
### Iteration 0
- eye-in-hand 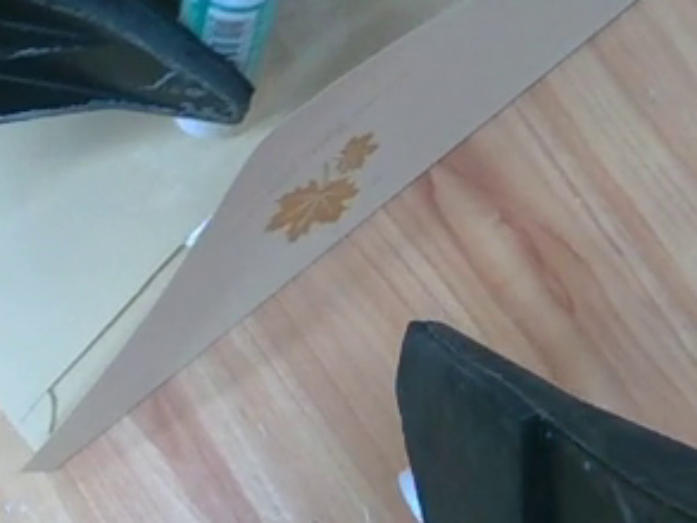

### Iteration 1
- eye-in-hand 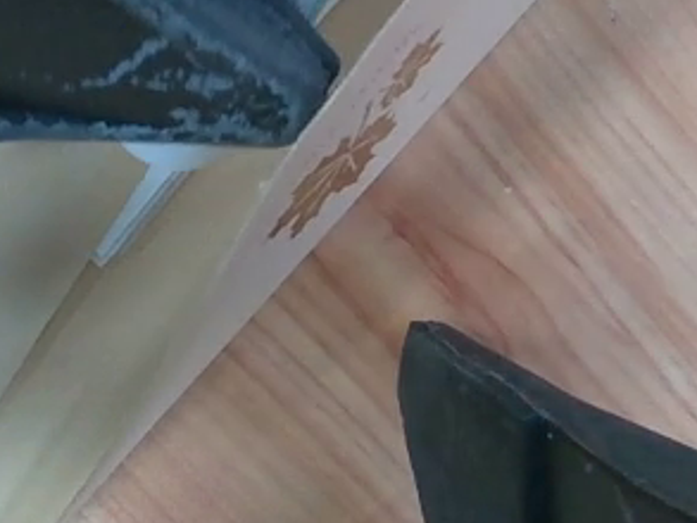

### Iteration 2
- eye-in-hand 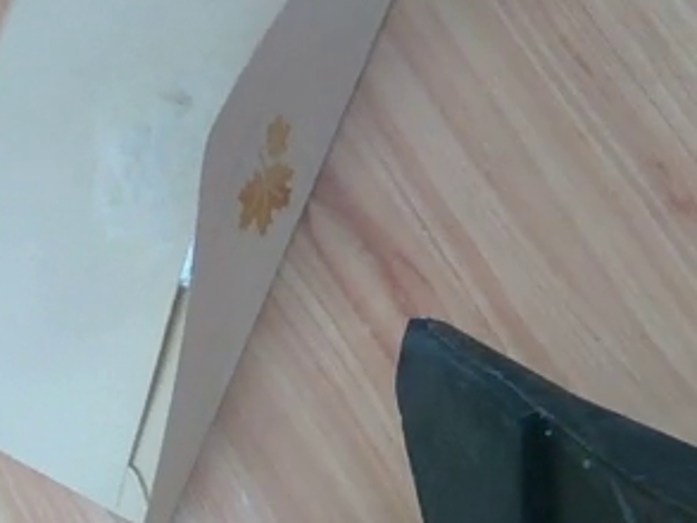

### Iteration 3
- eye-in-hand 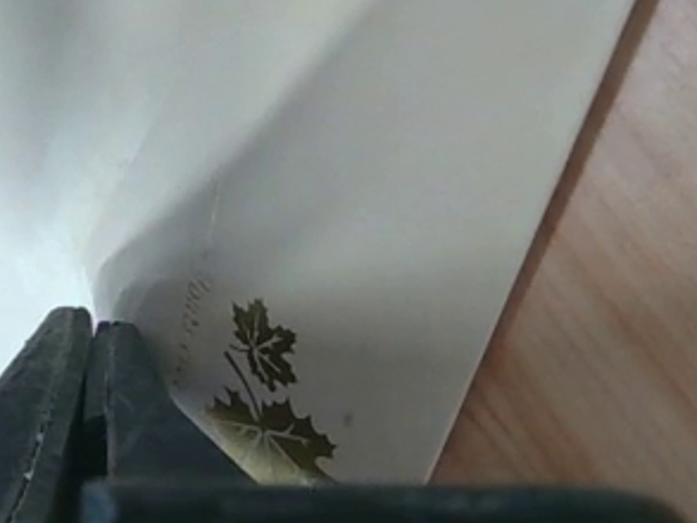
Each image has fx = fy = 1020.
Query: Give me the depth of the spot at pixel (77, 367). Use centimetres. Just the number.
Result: 11.6
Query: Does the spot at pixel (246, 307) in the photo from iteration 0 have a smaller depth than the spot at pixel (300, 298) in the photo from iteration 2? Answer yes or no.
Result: yes
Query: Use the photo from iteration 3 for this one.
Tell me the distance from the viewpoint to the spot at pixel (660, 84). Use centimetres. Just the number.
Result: 9.3
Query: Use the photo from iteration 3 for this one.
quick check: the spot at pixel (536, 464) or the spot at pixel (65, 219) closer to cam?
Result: spot at pixel (536, 464)
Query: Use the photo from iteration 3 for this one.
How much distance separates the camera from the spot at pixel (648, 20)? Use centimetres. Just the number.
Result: 9.2
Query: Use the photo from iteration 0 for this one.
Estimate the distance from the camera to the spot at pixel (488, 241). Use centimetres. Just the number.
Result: 25.3
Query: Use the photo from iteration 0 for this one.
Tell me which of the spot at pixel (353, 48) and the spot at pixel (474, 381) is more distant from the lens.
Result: spot at pixel (353, 48)
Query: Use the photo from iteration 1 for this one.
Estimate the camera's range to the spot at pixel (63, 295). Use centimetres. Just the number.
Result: 14.8
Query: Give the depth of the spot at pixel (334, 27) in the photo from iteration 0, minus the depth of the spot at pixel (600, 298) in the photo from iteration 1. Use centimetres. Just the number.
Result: 8.9
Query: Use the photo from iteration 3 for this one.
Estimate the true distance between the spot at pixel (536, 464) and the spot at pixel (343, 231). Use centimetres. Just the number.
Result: 3.2
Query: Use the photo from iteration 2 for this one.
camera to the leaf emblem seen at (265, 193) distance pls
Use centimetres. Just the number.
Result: 28.2
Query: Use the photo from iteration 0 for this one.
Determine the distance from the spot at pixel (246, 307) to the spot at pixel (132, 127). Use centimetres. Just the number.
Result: 5.5
